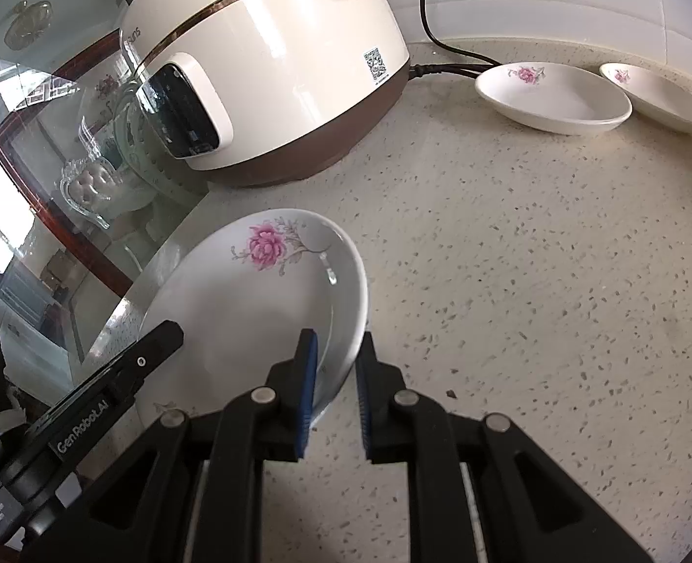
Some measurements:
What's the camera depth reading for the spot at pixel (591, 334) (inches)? 3.9 inches
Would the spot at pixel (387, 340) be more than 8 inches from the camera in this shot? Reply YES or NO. NO
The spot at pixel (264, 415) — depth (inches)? 2.8 inches
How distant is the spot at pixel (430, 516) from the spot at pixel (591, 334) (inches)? 4.3 inches
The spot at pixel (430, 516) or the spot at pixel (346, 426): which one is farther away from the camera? the spot at pixel (346, 426)
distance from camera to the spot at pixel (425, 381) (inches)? 4.7 inches
